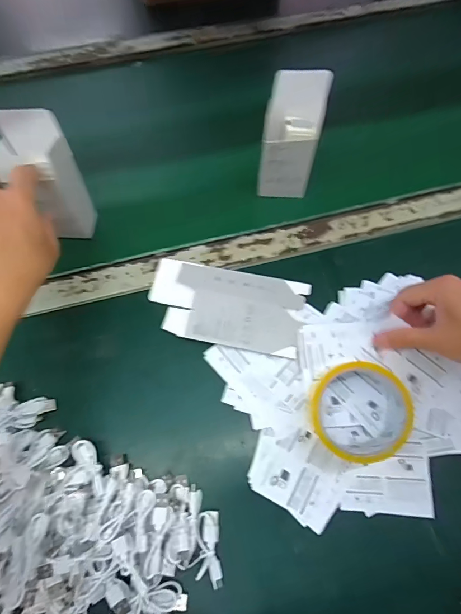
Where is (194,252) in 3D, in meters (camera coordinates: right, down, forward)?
(-0.046, -0.070, 0.482)

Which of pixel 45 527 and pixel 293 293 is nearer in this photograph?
pixel 45 527

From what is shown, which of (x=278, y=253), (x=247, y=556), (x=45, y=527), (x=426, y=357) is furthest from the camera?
(x=278, y=253)

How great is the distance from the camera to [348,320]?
0.443m

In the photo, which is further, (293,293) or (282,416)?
(293,293)

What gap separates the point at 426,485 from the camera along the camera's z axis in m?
0.379

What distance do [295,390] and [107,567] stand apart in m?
0.238

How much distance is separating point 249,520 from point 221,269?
0.900 feet

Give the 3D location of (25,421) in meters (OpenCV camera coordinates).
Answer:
(-0.214, 0.119, 0.392)

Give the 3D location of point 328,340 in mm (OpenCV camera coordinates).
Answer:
(110, 37, 421)

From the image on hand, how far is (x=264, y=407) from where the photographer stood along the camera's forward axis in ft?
1.329

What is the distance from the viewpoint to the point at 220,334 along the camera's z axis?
432mm

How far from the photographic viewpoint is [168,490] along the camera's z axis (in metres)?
0.368

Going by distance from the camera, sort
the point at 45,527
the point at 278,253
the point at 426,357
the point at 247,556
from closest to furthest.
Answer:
the point at 45,527
the point at 247,556
the point at 426,357
the point at 278,253

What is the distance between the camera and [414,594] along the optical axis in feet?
1.165

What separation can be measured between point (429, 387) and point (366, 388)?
0.071 metres

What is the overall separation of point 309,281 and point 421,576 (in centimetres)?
31.7

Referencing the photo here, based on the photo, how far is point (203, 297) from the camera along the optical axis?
0.447m

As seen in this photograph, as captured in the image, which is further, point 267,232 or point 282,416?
point 267,232

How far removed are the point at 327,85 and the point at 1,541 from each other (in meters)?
0.544

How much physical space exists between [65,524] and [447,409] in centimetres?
39.2

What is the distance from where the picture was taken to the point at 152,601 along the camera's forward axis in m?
0.331

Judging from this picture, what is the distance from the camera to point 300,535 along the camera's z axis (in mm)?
364
